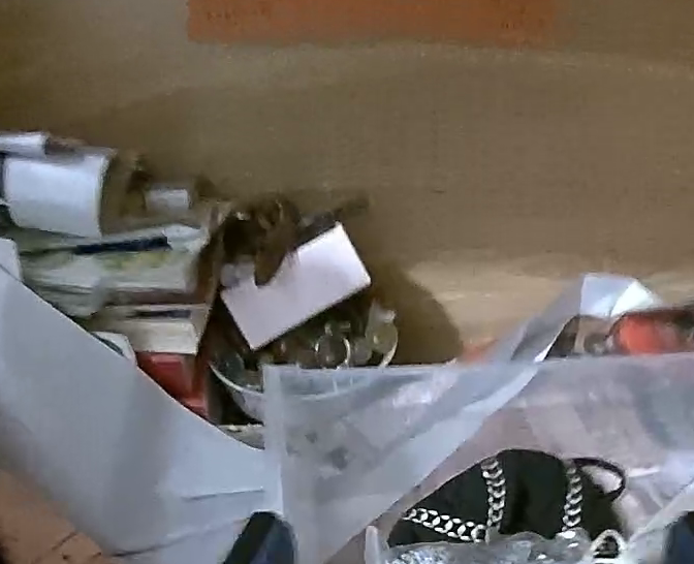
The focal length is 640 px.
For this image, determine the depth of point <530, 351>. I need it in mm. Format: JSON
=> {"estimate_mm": 395}
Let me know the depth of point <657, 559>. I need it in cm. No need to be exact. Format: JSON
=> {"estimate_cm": 20}
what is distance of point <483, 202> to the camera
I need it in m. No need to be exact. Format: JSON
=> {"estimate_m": 0.40}
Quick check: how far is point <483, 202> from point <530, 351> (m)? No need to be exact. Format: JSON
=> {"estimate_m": 0.10}
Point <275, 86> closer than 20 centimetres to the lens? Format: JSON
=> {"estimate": false}
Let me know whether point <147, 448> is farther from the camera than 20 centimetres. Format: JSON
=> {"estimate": true}
